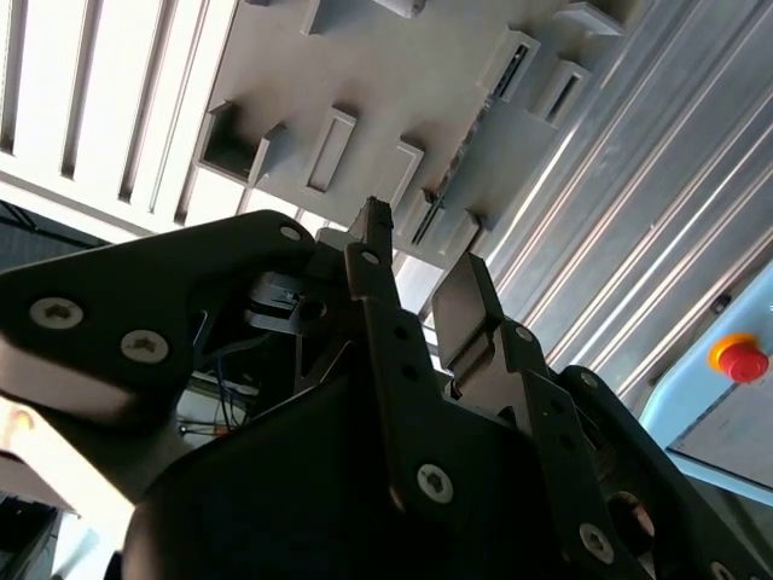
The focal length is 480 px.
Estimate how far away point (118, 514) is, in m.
0.062
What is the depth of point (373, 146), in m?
0.315
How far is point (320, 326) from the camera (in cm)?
11.3
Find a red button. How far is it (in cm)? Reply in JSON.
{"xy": [739, 358], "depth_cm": 35.0}
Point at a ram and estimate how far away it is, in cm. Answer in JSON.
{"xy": [465, 163], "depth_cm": 32.1}
